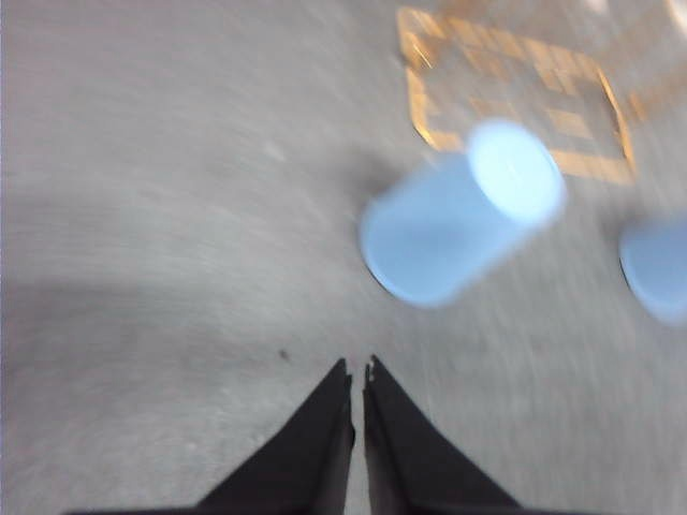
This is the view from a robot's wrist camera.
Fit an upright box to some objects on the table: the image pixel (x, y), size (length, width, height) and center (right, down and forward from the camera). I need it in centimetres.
- blue cup: [425, 239], [7.0, 6.7, 11.0], [6.3, -2.0, 29.1] cm

